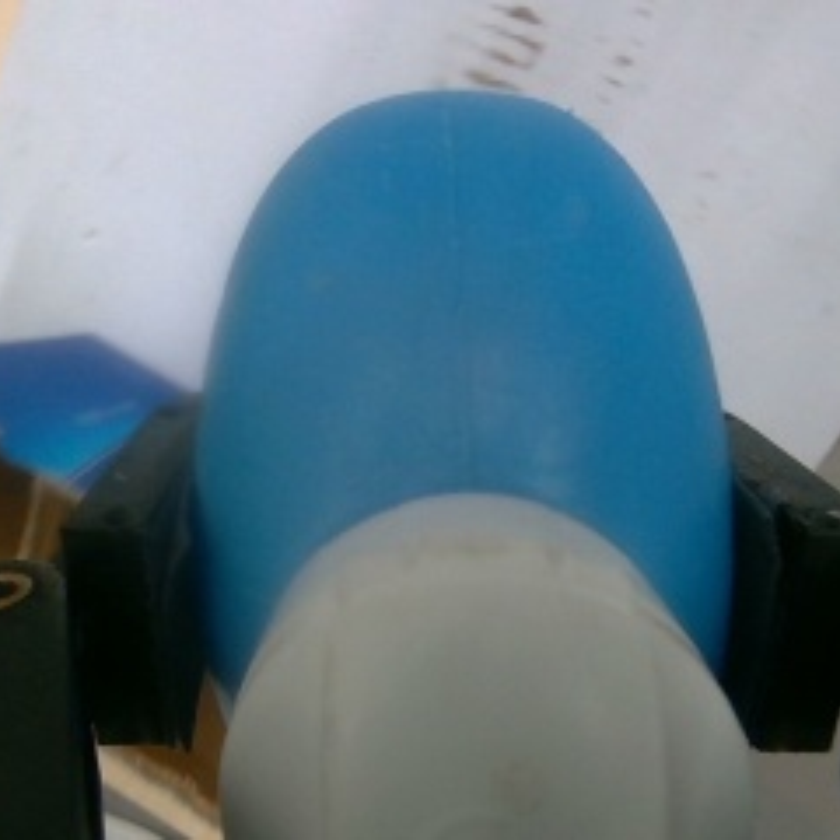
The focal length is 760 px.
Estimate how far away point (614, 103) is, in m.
0.371
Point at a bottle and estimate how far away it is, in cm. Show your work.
Location: (460, 351)
Opposite edges: (198, 485), (726, 456)
Span in the image = sqrt((726 - 198)**2 + (485 - 456)**2) = 529 px
Actual span ~ 5.9 cm
Distance from the camera = focal length * actual span / span in the image = 760 * 5.9 / 529 = 8.5 cm
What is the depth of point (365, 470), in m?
0.076
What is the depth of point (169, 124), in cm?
42.4
